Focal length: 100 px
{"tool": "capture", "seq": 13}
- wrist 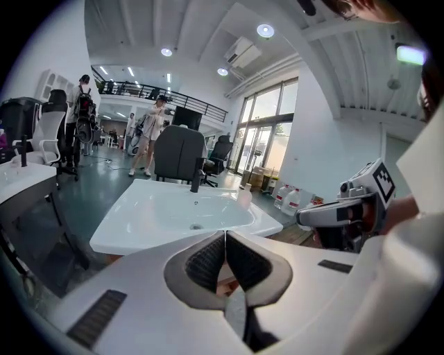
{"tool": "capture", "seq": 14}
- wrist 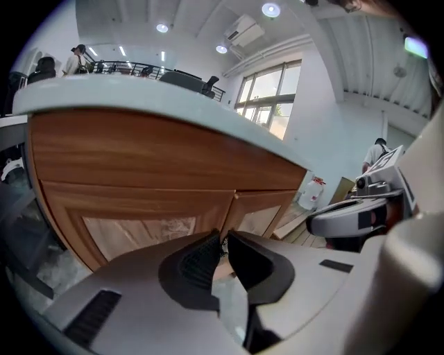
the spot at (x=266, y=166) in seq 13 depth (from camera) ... 3.63 m
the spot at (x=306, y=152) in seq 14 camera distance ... 2.08 m
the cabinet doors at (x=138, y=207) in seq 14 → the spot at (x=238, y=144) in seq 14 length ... 0.14 m
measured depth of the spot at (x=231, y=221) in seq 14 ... 0.19 m
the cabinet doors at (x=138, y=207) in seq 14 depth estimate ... 0.10 m
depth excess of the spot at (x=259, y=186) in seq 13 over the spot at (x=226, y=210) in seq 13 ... 2.64 m
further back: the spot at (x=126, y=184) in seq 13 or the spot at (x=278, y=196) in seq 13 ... The spot at (x=278, y=196) in seq 13
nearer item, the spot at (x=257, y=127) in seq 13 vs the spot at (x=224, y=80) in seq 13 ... The spot at (x=257, y=127) in seq 13
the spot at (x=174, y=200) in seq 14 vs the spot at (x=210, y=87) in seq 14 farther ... The spot at (x=210, y=87) in seq 14
